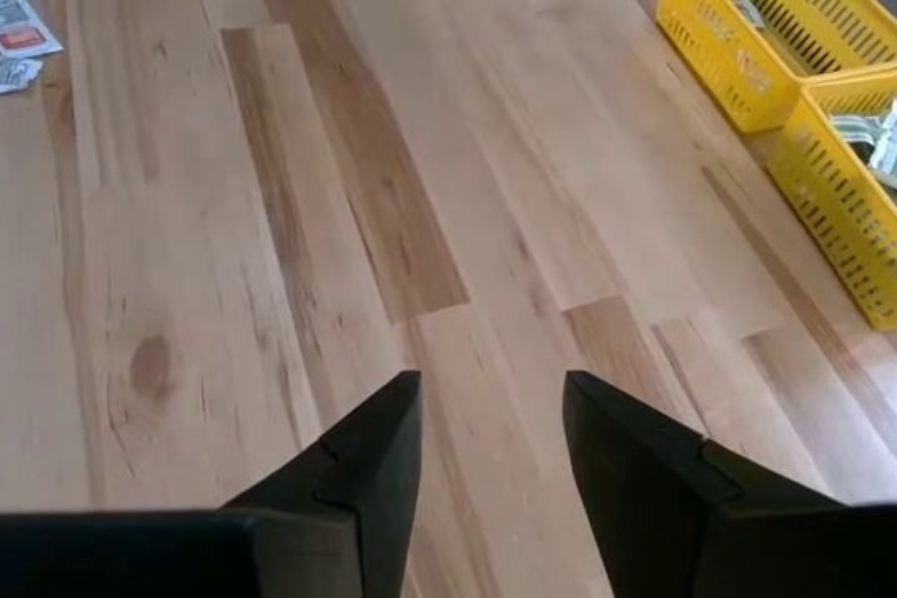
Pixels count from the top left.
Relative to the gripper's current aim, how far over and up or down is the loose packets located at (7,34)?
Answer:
11.0 in left and 3.7 in up
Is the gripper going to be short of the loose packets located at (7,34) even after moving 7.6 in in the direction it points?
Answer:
yes
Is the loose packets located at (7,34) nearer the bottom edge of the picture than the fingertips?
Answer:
no
